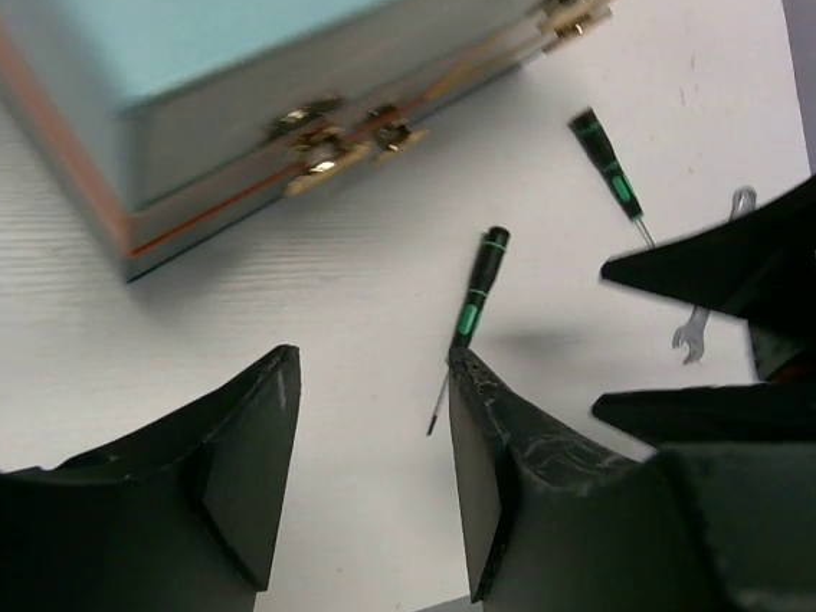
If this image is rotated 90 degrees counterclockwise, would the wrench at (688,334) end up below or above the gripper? above
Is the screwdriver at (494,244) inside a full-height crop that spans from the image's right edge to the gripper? yes
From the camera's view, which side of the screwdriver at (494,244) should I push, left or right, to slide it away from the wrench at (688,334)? right
